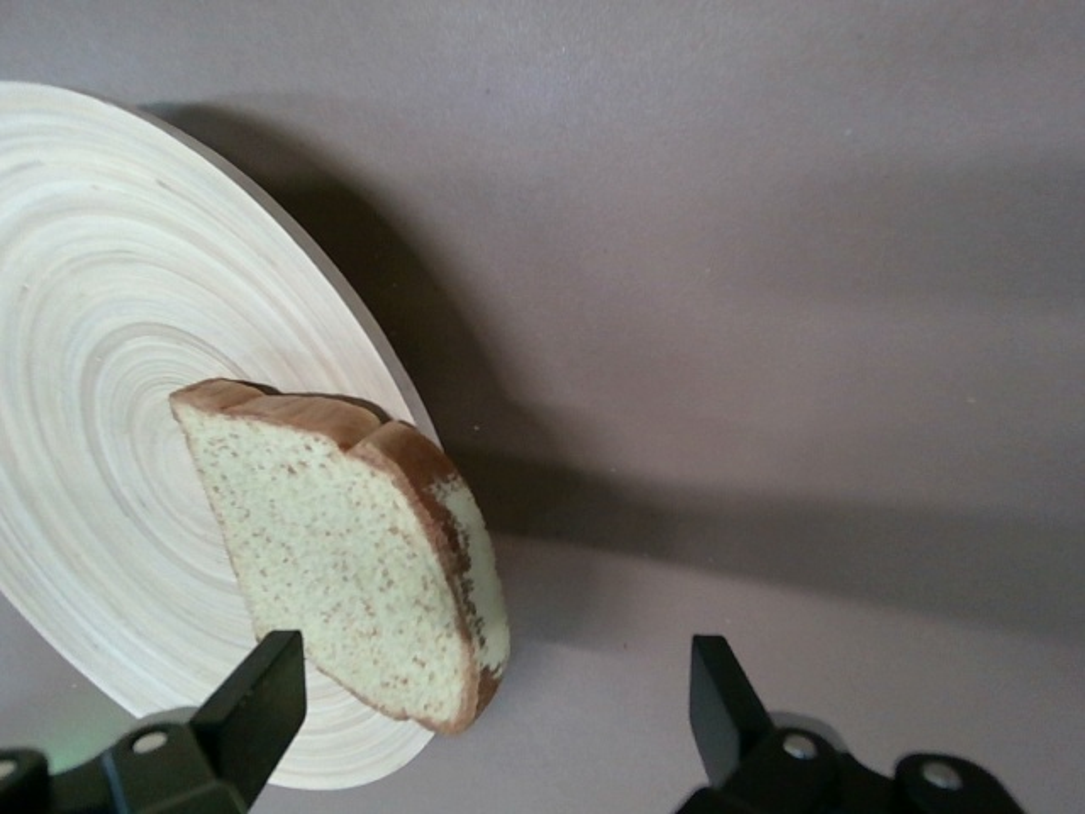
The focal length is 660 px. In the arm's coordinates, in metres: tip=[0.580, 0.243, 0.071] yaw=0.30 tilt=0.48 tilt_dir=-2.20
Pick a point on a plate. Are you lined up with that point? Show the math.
Plate: at (156, 275)
Going straight down, the gripper lands at: (594, 507)
Offset right in the image ≈ -0.166 m
Offset up in the image ≈ 0.073 m
Image right, in the arm's axes = (cos(yaw), sin(yaw)) = (cos(0.30), sin(0.30)) = (0.955, 0.296)
Image up, in the arm's axes = (-sin(yaw), cos(yaw)) = (-0.296, 0.955)
Move = offset right × image right + offset up × image up = -0.166 × (0.955, 0.296) + 0.073 × (-0.296, 0.955) = (-0.180, 0.021) m
Target = tip + move = (0.580, 0.243) + (-0.180, 0.021) = (0.400, 0.264) m
Distance to move = √((-0.180)² + 0.021²) = 0.181 m
Lined up (within 0.02 m)? 0.181 ≥ 0.02, so no
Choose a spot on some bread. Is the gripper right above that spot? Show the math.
Bread: at (356, 535)
Going straight down, the gripper lands at: (594, 507)
Offset right in the image ≈ -0.058 m
Offset up in the image ≈ 0.008 m (measured parallel to the ground, though from here the point appears below the landing spot)
Image right, in the arm's axes = (cos(yaw), sin(yaw)) = (cos(0.30), sin(0.30)) = (0.955, 0.296)
Image up, in the arm's axes = (-sin(yaw), cos(yaw)) = (-0.296, 0.955)
Move = offset right × image right + offset up × image up = -0.058 × (0.955, 0.296) + 0.008 × (-0.296, 0.955) = (-0.058, -0.010) m
Target = tip + move = (0.580, 0.243) + (-0.058, -0.010) = (0.522, 0.233) m
Distance to move = √((-0.058)² + (-0.010)²) = 0.059 m
Lined up (within 0.02 m)? 0.059 ≥ 0.02, so no
